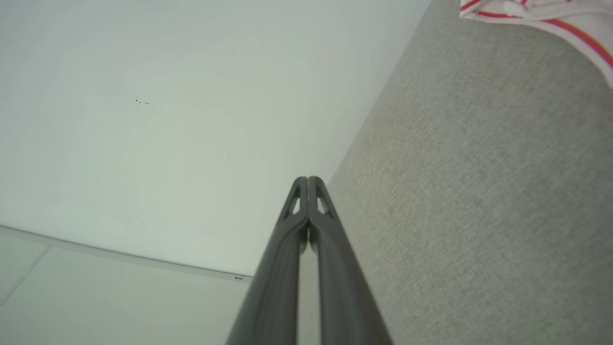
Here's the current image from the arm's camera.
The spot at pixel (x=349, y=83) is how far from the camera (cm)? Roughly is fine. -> 57
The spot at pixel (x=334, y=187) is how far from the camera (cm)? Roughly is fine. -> 45
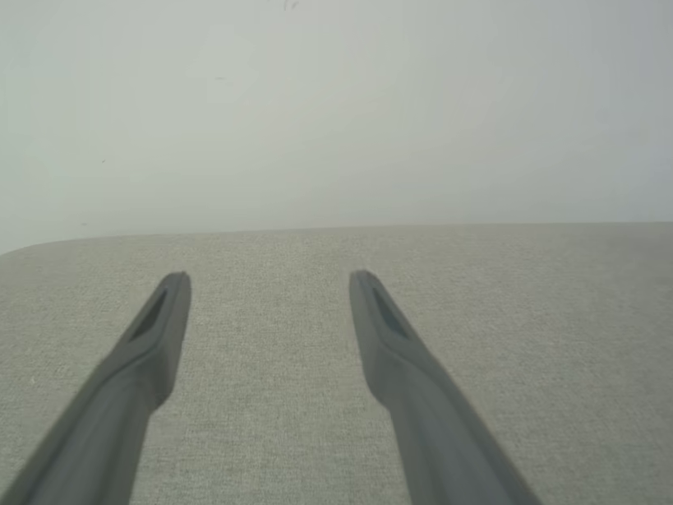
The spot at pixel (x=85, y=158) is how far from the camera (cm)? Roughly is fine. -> 61
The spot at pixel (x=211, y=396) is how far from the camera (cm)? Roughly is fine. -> 25
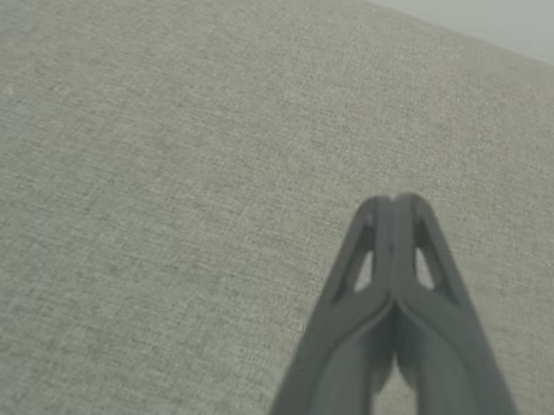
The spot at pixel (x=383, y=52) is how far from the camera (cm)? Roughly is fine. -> 37
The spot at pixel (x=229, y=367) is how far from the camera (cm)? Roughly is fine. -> 20
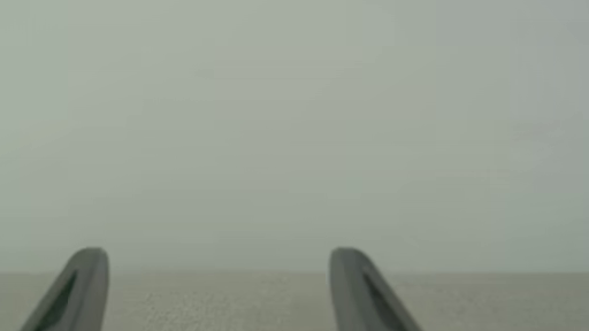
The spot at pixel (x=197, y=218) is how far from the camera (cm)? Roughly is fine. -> 66
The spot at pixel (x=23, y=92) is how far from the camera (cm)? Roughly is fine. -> 63
